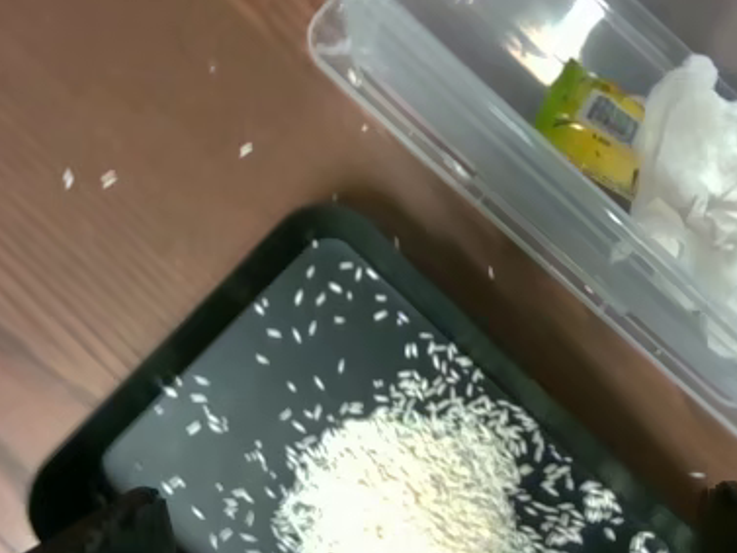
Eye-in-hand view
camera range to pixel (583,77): 11.9 in
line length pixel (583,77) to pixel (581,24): 2.0 in
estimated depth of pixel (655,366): 12.6 in
